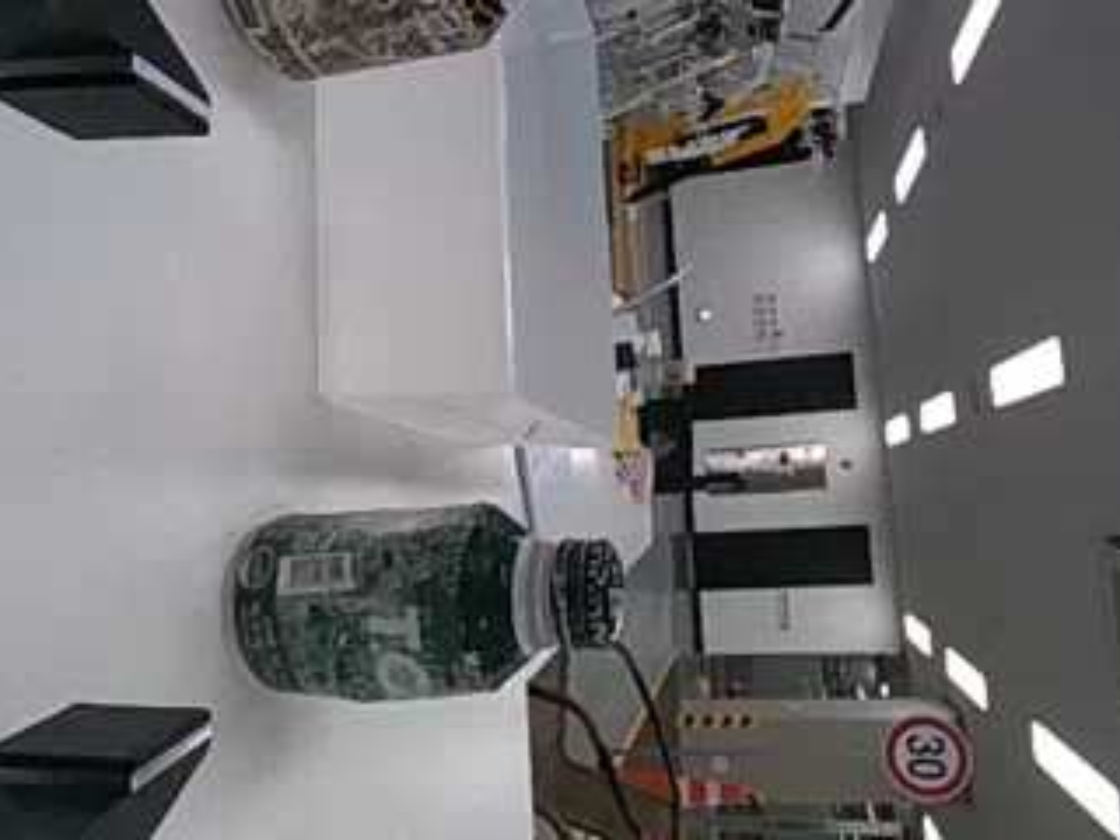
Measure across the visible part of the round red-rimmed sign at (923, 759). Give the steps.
True size ≈ 43.8 cm
Endpoints: (887, 759), (971, 759)
Size in the image = 971 − 887 = 84 px
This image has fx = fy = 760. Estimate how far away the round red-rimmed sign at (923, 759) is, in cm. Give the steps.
Distance from the camera = focal length × true size ÷ size in the image = 760 × 43.8 ÷ 84 = 396.3 cm
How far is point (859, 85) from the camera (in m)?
8.241
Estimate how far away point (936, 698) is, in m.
7.914
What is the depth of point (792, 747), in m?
7.344
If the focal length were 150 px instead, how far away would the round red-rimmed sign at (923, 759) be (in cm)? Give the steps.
Distance from the camera = focal length × true size ÷ size in the image = 150 × 43.8 ÷ 84 = 78.2 cm
